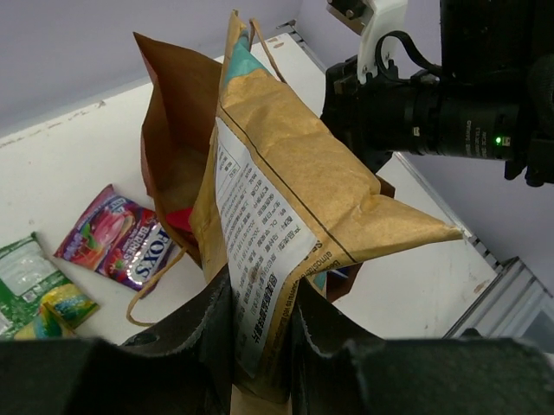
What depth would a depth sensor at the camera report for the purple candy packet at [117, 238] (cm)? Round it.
49 centimetres
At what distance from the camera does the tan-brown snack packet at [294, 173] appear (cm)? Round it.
11 centimetres
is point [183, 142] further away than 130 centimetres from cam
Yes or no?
no
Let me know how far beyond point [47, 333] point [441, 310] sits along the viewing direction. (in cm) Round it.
20 centimetres
